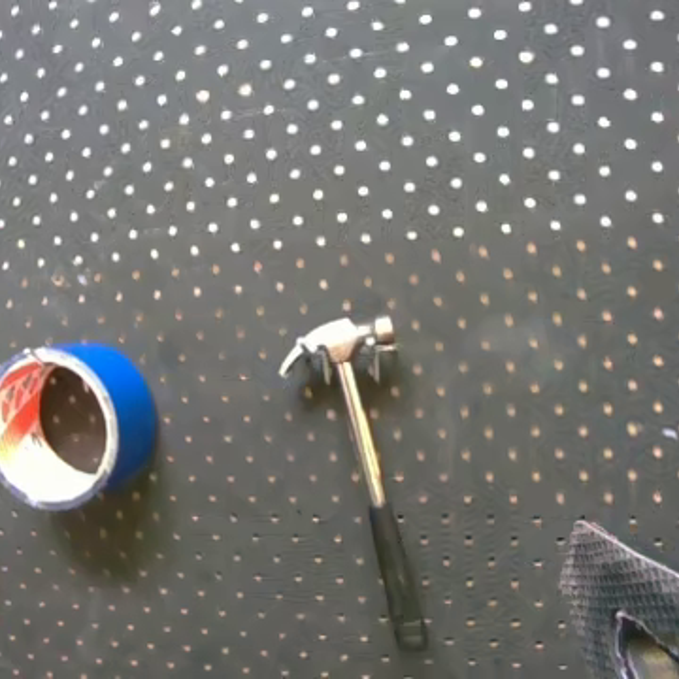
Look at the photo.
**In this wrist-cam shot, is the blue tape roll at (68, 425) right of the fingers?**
Nope.

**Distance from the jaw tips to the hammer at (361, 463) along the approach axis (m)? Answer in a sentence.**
The forward offset of the hammer at (361, 463) from the gripper's fingertips along the gripper's axis is 0.212m.

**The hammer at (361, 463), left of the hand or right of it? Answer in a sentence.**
The hammer at (361, 463) is positioned to the gripper's right.

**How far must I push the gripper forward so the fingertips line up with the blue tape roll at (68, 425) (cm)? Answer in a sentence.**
Counting only the direction the gripper points, the blue tape roll at (68, 425) is ahead of the jaw tips by 25.6cm.

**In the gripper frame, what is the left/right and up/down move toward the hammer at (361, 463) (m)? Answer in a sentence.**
The alignment correction needed for the hammer at (361, 463) in the gripper's own frame is 0.043m right and 0.157m down.

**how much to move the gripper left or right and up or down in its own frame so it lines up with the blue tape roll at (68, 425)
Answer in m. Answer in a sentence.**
The alignment correction needed for the blue tape roll at (68, 425) in the gripper's own frame is 0.143m left and 0.164m down.

